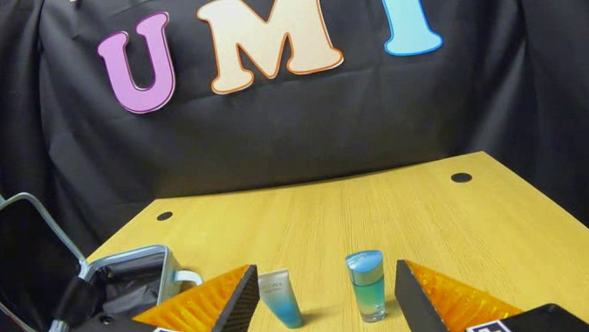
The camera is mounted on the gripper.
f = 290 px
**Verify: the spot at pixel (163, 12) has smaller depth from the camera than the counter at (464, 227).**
no

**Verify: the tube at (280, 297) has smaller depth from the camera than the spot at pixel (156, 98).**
yes

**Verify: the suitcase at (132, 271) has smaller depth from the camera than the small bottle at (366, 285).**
no

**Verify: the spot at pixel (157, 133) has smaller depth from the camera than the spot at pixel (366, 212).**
no

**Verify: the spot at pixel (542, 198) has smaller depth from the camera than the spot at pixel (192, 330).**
no

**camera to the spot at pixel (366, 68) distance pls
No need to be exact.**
approximately 72 centimetres

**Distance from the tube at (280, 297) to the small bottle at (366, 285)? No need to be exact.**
approximately 11 centimetres

